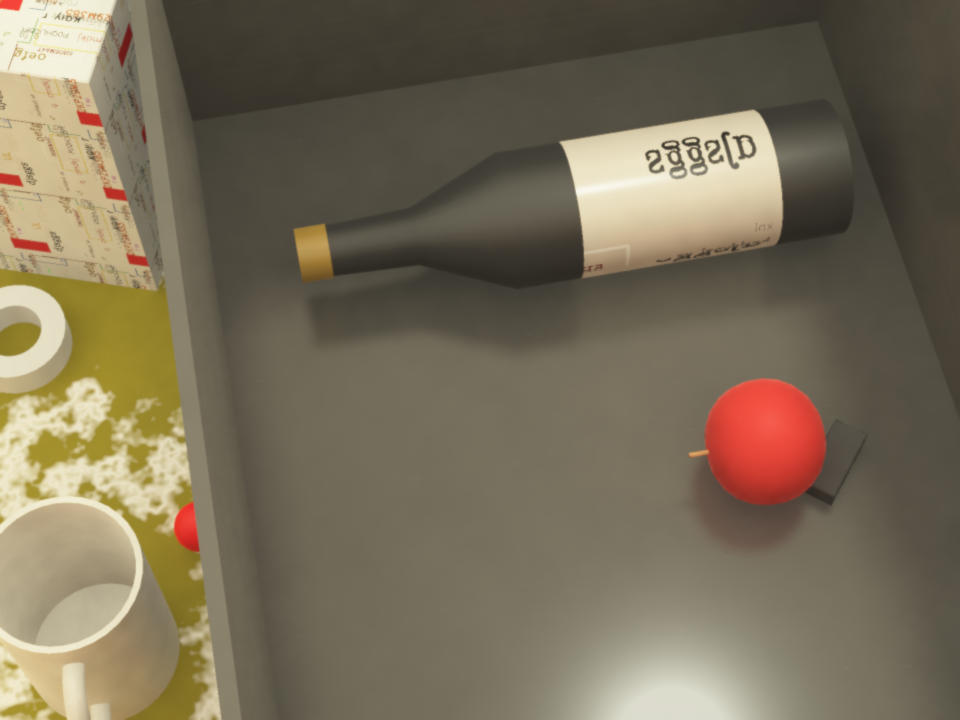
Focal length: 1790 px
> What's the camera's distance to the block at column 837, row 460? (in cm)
roughly 94 cm
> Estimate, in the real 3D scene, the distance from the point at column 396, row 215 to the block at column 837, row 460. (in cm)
roughly 27 cm
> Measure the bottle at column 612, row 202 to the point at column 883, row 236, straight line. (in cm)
roughly 18 cm
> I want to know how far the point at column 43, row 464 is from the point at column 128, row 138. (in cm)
roughly 18 cm
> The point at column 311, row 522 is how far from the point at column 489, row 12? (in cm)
roughly 31 cm
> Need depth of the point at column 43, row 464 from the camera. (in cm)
roughly 96 cm
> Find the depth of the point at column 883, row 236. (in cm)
roughly 102 cm
